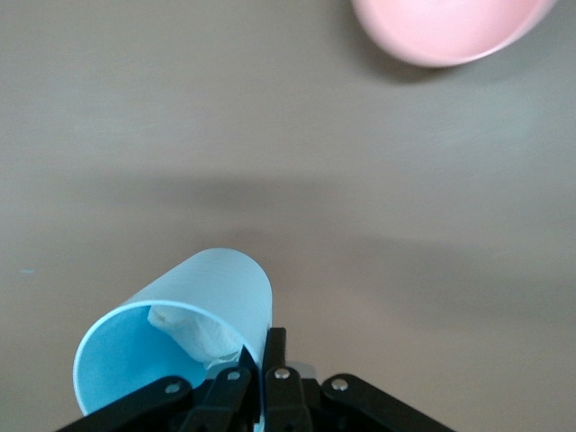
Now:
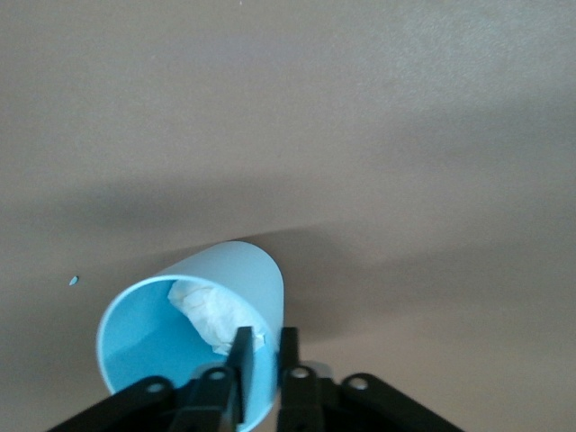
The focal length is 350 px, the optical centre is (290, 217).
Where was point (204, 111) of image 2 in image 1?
[109, 201]
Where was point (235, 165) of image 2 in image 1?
[119, 231]
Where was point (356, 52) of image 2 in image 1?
[184, 194]
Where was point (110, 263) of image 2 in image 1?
[48, 263]
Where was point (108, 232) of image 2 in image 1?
[50, 247]
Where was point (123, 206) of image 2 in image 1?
[61, 236]
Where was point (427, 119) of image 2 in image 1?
[215, 235]
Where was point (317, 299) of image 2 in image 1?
hidden
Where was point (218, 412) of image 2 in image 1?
on the gripper
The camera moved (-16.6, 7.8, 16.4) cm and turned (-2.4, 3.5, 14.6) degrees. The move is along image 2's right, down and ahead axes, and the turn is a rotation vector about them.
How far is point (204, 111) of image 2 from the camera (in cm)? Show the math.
Same point in image 1: (109, 201)
Lens distortion: small
With the camera's turn undone = (109, 201) rotated by (2.4, -3.5, -14.6) degrees = (81, 236)
Shift in y = 236 - 111 = 125 px
Pixels from centre = 236 - 217 = 19 px
Depth = (focal length * move down - pixels from centre * move ahead) / shift = (350 * 7.8 - 19 * 16.4) / 125 = (2730 - 311.6) / 125 = 2418.4 / 125 = 19.3 cm
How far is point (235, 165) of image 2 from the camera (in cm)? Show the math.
Same point in image 1: (119, 231)
Lens distortion: small
With the camera's turn undone = (119, 231) rotated by (2.4, -3.5, -14.6) degrees = (100, 263)
Shift in x = 100 - 235 = -135 px
Pixels from centre = 100 - 290 = -190 px
Depth = (focal length * move right - pixels from centre * move ahead) / shift = (350 * (-16.6) - (-190) * 16.4) / (-135) = (-5810 - (-3116)) / (-135) = -2694 / (-135) = 20.0 cm
